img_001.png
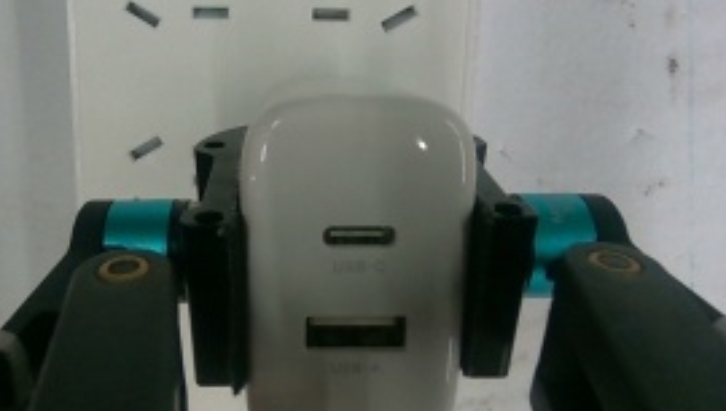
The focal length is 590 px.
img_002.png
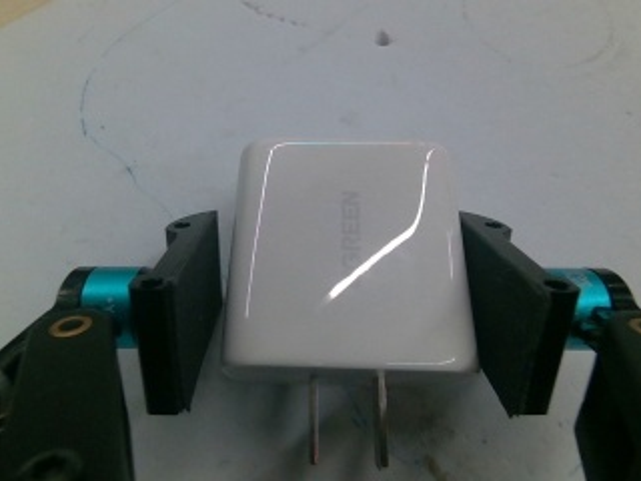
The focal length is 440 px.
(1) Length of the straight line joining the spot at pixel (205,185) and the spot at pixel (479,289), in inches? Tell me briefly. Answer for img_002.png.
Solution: 3.0 in
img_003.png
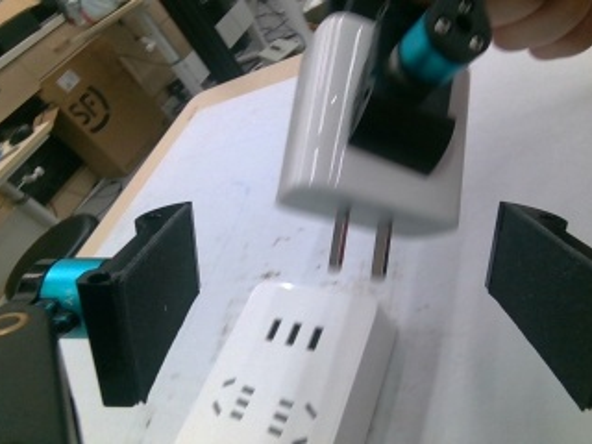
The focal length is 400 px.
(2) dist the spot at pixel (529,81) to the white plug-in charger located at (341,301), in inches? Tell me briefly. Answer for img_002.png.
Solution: roughly 4.2 in
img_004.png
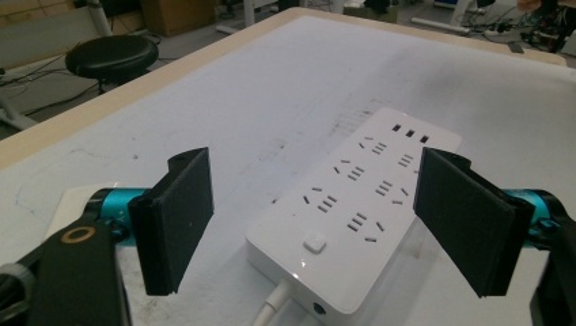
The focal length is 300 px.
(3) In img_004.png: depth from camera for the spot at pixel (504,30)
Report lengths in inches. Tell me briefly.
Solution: About 92.8 in from the camera.
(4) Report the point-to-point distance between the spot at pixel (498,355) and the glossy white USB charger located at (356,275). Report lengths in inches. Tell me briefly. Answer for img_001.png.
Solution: About 1.0 in apart.
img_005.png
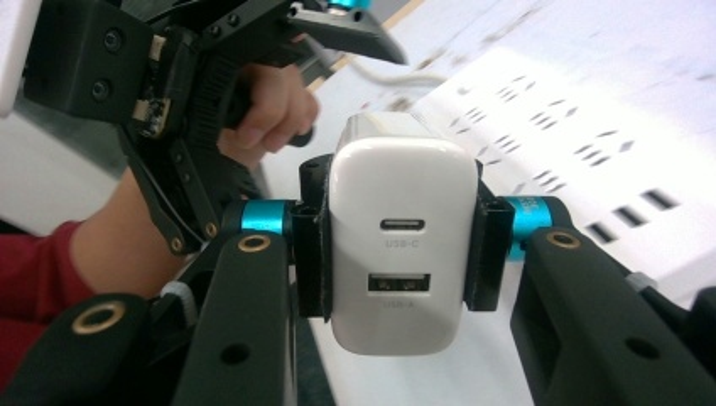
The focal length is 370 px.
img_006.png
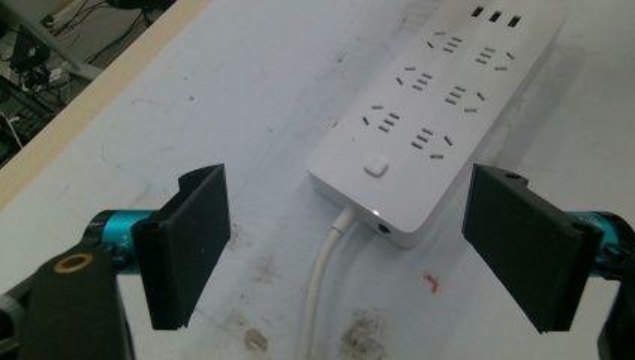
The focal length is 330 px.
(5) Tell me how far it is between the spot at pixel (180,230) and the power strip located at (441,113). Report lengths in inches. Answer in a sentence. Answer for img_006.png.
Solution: I'd say 7.4 in.
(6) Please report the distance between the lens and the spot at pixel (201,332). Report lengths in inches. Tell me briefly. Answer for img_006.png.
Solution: About 8.2 in.
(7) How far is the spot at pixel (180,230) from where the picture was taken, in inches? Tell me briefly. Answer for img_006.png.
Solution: Somewhere near 3.0 in.
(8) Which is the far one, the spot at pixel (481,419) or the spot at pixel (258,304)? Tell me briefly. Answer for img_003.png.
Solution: The spot at pixel (258,304), I'd say.
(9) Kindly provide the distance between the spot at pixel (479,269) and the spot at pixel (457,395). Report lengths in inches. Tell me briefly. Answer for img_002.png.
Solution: Approximately 1.3 in.
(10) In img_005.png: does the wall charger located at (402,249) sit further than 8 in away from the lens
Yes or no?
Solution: No
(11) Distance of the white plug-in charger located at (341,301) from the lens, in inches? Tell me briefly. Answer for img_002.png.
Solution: Depth: 3.1 in.
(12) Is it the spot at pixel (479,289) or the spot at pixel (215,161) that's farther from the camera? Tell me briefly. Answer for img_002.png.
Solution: Farther: the spot at pixel (215,161)
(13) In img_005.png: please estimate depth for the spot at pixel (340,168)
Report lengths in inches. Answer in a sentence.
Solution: That's 3.1 in.
